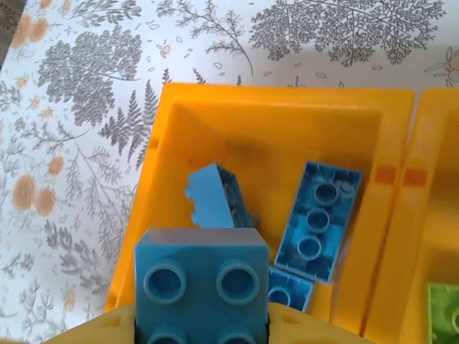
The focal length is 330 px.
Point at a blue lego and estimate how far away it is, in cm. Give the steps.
Location: (201, 290)
Opposite edges: (136, 313), (267, 313)
Span in the image = 267 − 136 = 131 px
Actual span ≈ 3.0 cm
Distance = focal length × actual span / span in the image = 330 × 3.0 / 131 = 7.6 cm
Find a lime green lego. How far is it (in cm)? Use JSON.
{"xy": [444, 332], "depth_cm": 14.8}
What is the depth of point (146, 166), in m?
0.17
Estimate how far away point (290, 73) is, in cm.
22.8
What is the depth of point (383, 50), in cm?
20.1
